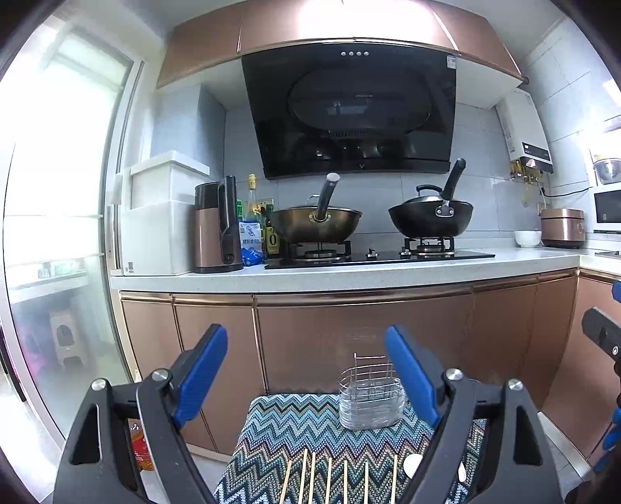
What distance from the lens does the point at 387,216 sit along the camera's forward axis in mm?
1076

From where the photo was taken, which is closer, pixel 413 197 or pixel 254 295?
pixel 254 295

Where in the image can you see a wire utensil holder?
(371,401)

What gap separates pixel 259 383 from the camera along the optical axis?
0.60 m

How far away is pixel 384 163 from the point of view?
1.00m

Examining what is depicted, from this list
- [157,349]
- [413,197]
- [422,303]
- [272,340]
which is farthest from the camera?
[413,197]

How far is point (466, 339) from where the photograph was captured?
0.53 m

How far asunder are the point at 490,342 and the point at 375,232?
71.7cm

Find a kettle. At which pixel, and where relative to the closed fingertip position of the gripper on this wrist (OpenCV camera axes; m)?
(216, 229), offset (-0.252, -0.122, 0.492)

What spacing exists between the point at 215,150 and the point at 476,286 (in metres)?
1.21

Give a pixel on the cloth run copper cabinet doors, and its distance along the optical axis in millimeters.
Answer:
[360,333], 555 millimeters

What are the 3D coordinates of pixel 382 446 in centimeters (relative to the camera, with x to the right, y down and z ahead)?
(15.2, 37.7, 35.9)

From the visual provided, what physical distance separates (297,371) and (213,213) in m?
0.49

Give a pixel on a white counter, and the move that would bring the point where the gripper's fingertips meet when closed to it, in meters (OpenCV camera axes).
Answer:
[349, 273], offset (0.095, -0.006, 0.405)

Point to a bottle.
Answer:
[141, 449]

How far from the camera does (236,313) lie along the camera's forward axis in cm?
58.5

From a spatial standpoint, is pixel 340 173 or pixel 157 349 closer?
pixel 157 349

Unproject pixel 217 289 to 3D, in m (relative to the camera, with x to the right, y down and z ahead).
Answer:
(-0.231, 0.073, 0.578)

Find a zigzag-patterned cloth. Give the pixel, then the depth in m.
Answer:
[295,430], 0.438 m

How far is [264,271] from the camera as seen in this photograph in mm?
605

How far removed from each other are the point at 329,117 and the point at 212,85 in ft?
2.00

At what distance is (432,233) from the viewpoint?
71.5cm

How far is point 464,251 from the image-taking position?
740mm
